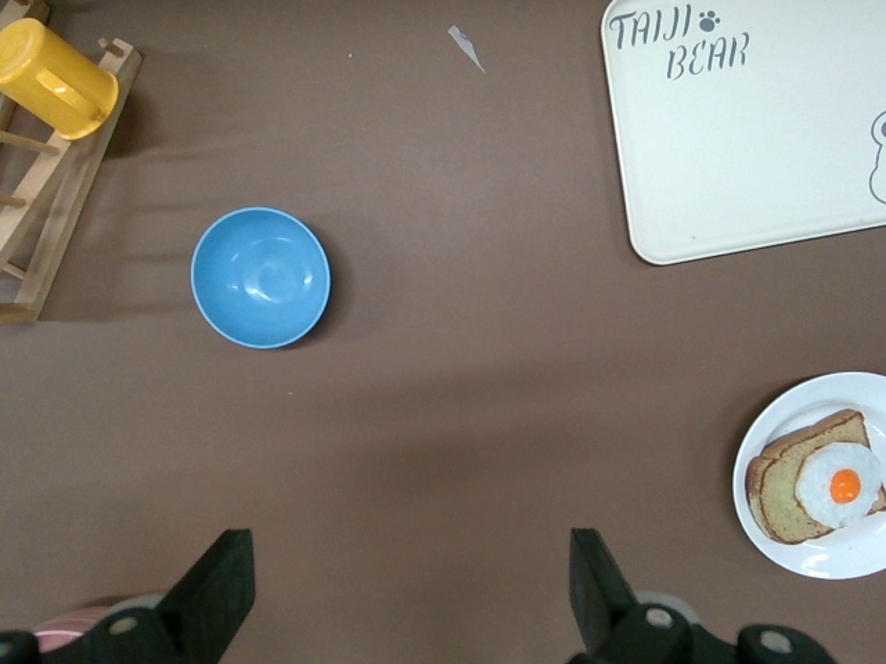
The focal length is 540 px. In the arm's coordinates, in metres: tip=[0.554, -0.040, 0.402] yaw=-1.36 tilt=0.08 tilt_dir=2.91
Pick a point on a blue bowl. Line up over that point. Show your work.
Blue bowl: pixel (259, 269)
Going straight down, the gripper lands at: (451, 335)
Gap right in the image ≈ -0.195 m
Gap up in the image ≈ 0.073 m
Image right, in the arm's axes = (cos(yaw), sin(yaw)) = (cos(-1.36), sin(-1.36)) = (0.209, -0.978)
Image up, in the arm's axes = (-sin(yaw), cos(yaw)) = (0.978, 0.209)
Move = gap right × image right + gap up × image up = -0.195 × (0.209, -0.978) + 0.073 × (0.978, 0.209) = (0.031, 0.206) m
Target = tip + move = (0.554, -0.040) + (0.031, 0.206) = (0.585, 0.166) m
Length of the move = √(0.031² + 0.206²) = 0.208 m
Already lined up (within 0.02 m)? 0.208 ≥ 0.02, so no
